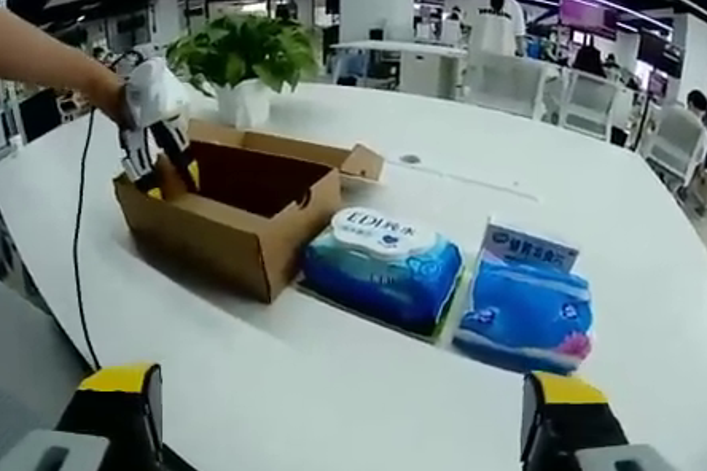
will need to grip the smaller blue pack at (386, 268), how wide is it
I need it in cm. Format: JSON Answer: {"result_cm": 9.9}
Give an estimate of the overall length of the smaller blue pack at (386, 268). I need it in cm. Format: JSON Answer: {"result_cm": 14.2}
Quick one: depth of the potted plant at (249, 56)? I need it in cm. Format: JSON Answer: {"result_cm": 69.8}
